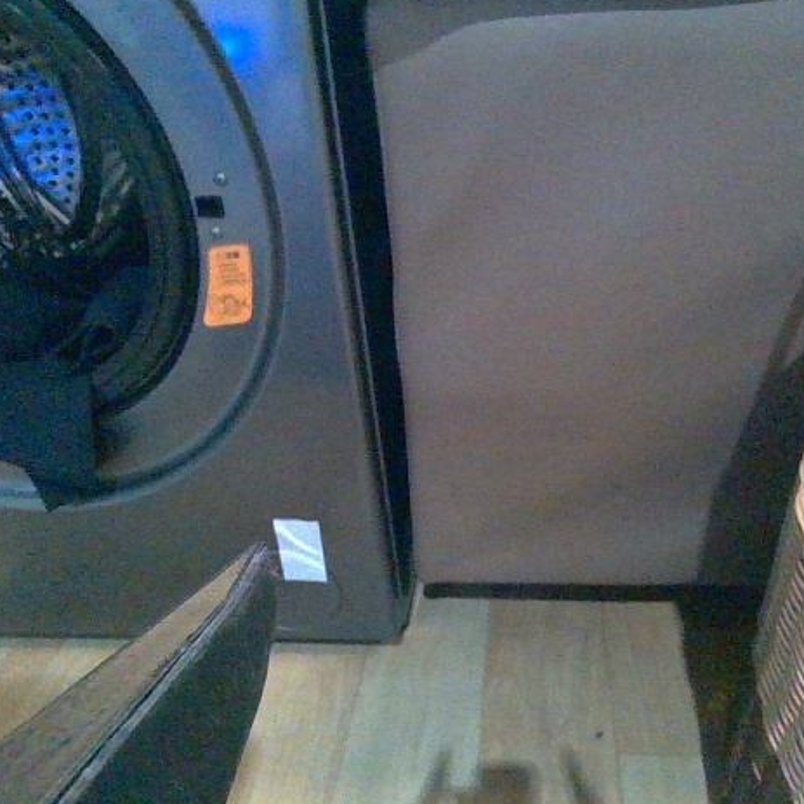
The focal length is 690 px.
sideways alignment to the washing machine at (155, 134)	Left by 218 millimeters.
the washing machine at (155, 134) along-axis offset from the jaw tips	376 millimeters.
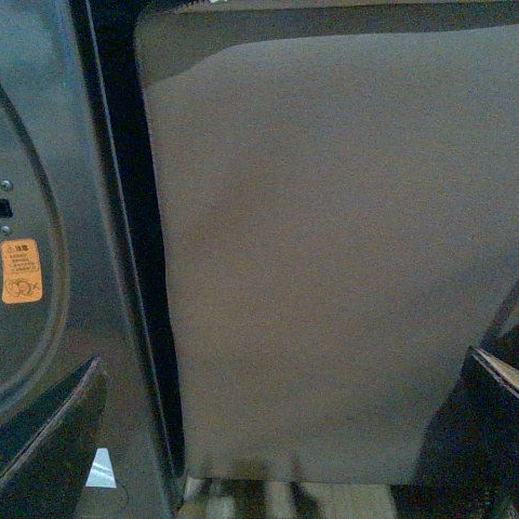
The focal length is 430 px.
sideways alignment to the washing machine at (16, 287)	Left by 196 millimeters.
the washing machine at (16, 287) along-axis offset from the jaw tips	225 millimeters.
